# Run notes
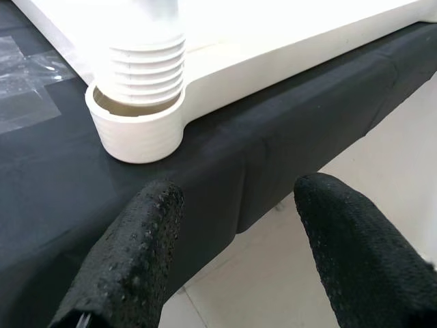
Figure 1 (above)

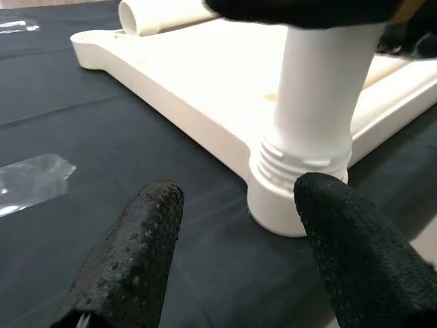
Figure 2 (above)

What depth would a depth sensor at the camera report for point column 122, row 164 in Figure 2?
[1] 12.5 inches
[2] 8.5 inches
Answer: 2
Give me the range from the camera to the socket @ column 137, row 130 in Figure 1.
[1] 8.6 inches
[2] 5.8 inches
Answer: 2
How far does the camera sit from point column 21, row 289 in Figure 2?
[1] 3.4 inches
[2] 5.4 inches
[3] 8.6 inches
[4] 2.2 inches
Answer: 2
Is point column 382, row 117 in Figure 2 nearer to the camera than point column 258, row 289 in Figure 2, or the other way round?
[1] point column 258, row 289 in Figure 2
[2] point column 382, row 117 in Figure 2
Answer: 1
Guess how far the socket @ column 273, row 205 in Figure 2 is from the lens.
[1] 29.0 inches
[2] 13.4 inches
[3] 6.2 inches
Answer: 3
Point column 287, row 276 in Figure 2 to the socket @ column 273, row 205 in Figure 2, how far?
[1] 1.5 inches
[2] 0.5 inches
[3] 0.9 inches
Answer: 1
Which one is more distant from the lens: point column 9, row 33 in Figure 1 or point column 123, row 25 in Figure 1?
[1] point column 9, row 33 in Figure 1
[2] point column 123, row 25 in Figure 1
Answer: 1
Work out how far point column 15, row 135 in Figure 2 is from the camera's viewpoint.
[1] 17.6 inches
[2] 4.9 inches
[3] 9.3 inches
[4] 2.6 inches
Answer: 3
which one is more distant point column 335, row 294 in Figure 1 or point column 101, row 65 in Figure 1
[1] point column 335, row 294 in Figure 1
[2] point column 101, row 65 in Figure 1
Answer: 2
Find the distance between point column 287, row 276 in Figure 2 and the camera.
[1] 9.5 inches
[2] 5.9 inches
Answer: 2
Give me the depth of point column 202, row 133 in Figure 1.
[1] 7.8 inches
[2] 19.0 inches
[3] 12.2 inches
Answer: 1
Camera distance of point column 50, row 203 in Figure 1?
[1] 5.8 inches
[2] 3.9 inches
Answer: 1
